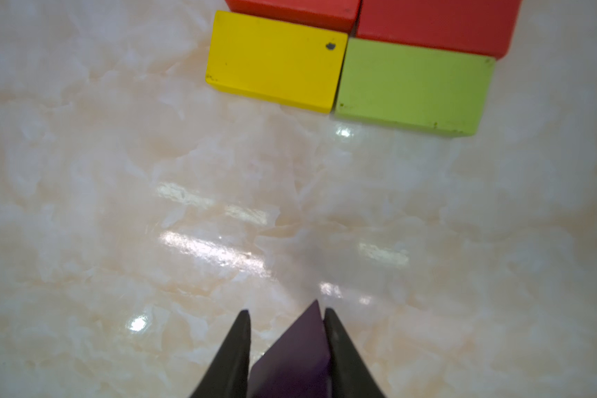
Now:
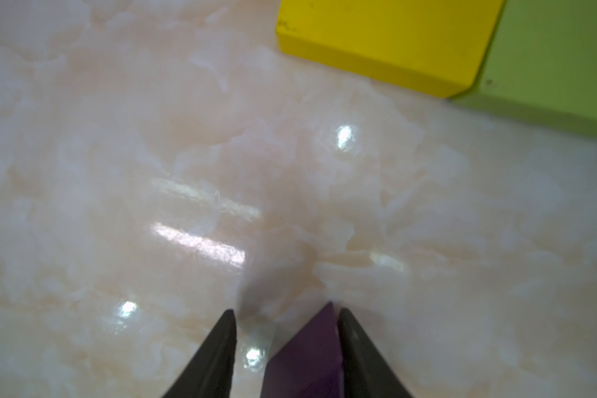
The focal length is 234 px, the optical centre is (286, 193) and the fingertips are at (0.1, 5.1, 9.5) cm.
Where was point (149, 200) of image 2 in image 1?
[137, 199]
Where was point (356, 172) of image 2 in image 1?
[276, 169]
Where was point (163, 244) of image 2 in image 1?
[148, 231]
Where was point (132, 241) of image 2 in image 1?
[126, 230]
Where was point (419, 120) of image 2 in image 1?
[315, 130]
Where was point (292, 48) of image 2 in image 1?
[222, 89]
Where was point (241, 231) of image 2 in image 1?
[201, 216]
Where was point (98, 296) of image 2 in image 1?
[104, 272]
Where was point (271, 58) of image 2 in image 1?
[212, 95]
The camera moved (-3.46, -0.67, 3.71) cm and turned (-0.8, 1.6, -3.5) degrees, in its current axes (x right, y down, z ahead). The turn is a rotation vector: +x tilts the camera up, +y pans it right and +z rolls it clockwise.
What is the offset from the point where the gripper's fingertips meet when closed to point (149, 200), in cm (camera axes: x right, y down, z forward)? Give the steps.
Same point in image 1: (137, 199)
Lens distortion: small
Corrected for the turn = (137, 199) rotated by (0.8, -1.6, 3.5) degrees = (128, 186)
Parallax in x = 128 - 149 = -21 px
Pixels from centre = 128 - 286 = -158 px
Depth = (focal length × move right - pixels from centre × move ahead) / parallax = (234 × (-3.46) - (-158) × 3.71) / (-21) = (-809.64 - (-586.18)) / (-21) = -223.46 / (-21) = 10.6 cm
Right of the camera = (x - centre x) × depth / focal length = (149 - 286) × 10.6 / 234 = -6.2 cm
Down from the camera = (y - centre y) × depth / focal length = (200 - 193) × 10.6 / 234 = 0.3 cm
Offset = (right, down, depth) - fingertips = (-6.2, 0.3, 10.6) - (0.1, 5.1, 9.5) = (-6.3, -4.8, 1.1) cm
Would closing now pinch that exact spot? no
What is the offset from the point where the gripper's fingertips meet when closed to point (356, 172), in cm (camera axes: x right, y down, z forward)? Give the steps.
Same point in image 1: (276, 169)
Lens distortion: small
Corrected for the turn = (276, 169) rotated by (0.8, -1.6, 3.5) degrees = (271, 165)
Parallax in x = 271 - 356 = -85 px
Pixels from centre = 271 - 286 = -15 px
Depth = (focal length × move right - pixels from centre × move ahead) / parallax = (234 × (-3.46) - (-15) × 3.71) / (-85) = (-809.64 - (-55.65)) / (-85) = -753.99 / (-85) = 8.9 cm
Right of the camera = (x - centre x) × depth / focal length = (356 - 286) × 8.9 / 234 = 2.7 cm
Down from the camera = (y - centre y) × depth / focal length = (172 - 193) × 8.9 / 234 = -0.8 cm
Offset = (right, down, depth) - fingertips = (2.7, -0.8, 8.9) - (0.1, 5.1, 9.5) = (2.6, -5.9, -0.6) cm
Would closing now pinch that exact spot? no
